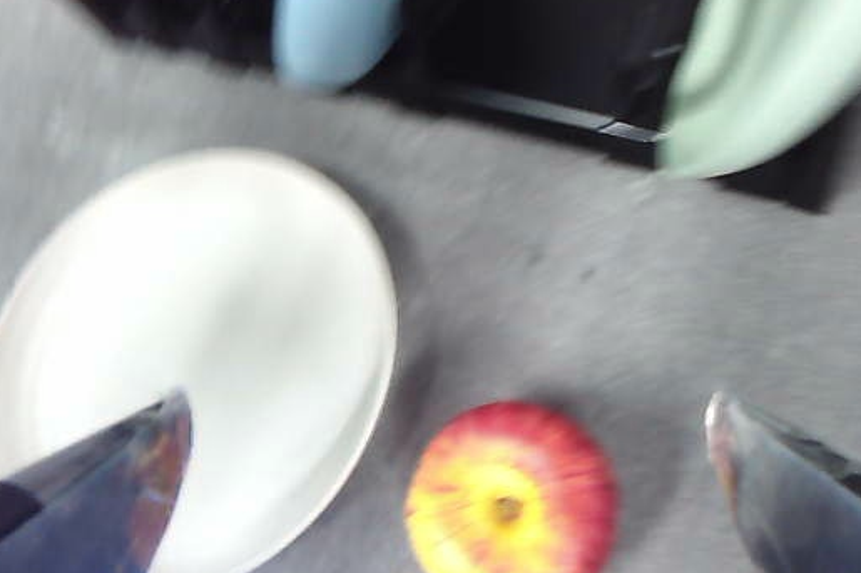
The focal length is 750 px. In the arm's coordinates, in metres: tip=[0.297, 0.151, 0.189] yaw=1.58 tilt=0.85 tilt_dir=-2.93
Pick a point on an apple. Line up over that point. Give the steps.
Apple: pixel (512, 508)
Where the gripper would land: (534, 512)
Gap right in the picture ≈ -0.007 m
Gap up in the picture ≈ 0.001 m
Picture right, in the arm's axes = (cos(yaw), sin(yaw)) = (cos(1.58), sin(1.58)) = (-0.009, 1.000)
Picture up, in the arm's axes = (-sin(yaw), cos(yaw)) = (-1.000, -0.009)
Move = gap right × picture right + gap up × picture up = -0.007 × (-0.009, 1.000) + 0.001 × (-1.000, -0.009) = (-0.001, -0.007) m
Target = tip + move = (0.297, 0.151) + (-0.001, -0.007) = (0.296, 0.144) m
Length of the move = √((-0.001)² + (-0.007)²) = 0.007 m
Lined up before the move (within 0.02 m)? 0.007 < 0.02, so yes
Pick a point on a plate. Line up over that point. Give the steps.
Plate: pixel (191, 353)
Where the gripper would land: (534, 512)
Gap right in the picture ≈ -0.164 m
Gap up in the picture ≈ 0.082 m
Picture right, in the arm's axes = (cos(yaw), sin(yaw)) = (cos(1.58), sin(1.58)) = (-0.009, 1.000)
Picture up, in the arm's axes = (-sin(yaw), cos(yaw)) = (-1.000, -0.009)
Move = gap right × picture right + gap up × picture up = -0.164 × (-0.009, 1.000) + 0.082 × (-1.000, -0.009) = (-0.081, -0.165) m
Target = tip + move = (0.297, 0.151) + (-0.081, -0.165) = (0.216, -0.014) m
Length of the move = √((-0.081)² + (-0.165)²) = 0.184 m
Lined up before the move (within 0.02 m)? 0.184 ≥ 0.02, so no
